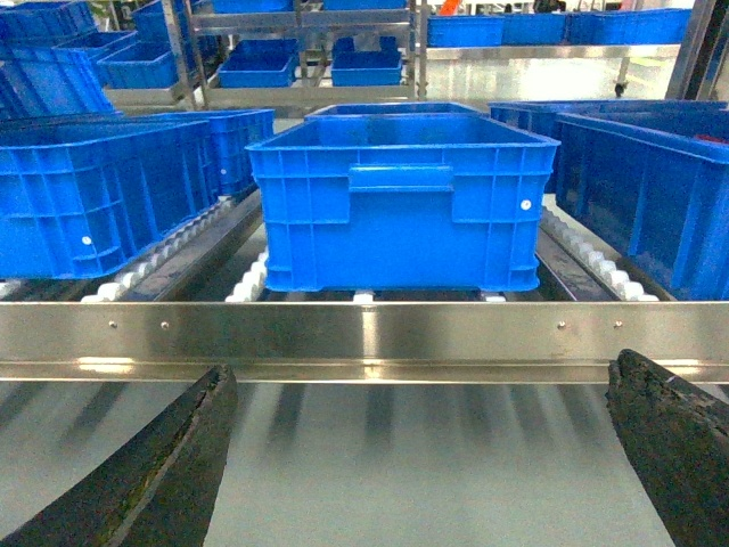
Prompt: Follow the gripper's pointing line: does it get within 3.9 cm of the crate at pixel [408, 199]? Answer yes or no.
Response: No

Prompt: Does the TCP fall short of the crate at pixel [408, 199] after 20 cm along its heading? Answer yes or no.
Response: Yes

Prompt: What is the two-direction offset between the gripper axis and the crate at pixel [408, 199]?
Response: 2.2 cm to the right; 8.8 cm down

